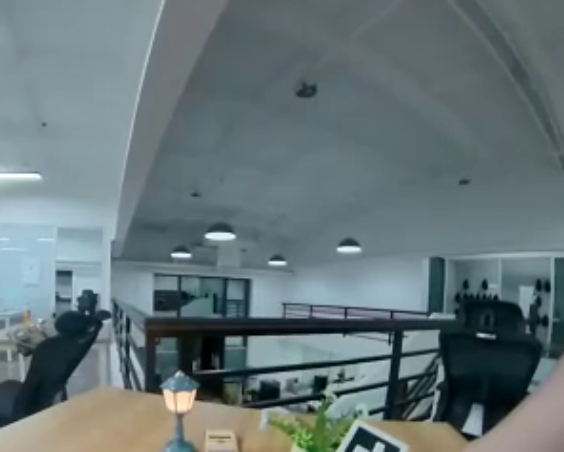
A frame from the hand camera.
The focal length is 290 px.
Tell me how far into the scene the surface at (378, 292) sits, measured from the camera. In feet, please. Leave out the unit.
22.4
Tell me how far into the scene the surface at (477, 361) sits, measured from the camera. In feet, please. Leave out the unit.
4.1
Tell me how far into the scene the surface at (197, 90) sits, measured from the camera. In feet, please. Leave out the unit.
10.8
Tell me how far into the scene the surface at (50, 342) sits, measured from the camera. In feet, please. Leave out the unit.
3.1
Tell me how far into the scene the surface at (265, 306) sits, measured from the camera. In feet, please. Leave out the unit.
24.1
Tell me how far into the scene the surface at (176, 308) sits, measured from the camera. In feet, please. Leave out the unit.
21.7
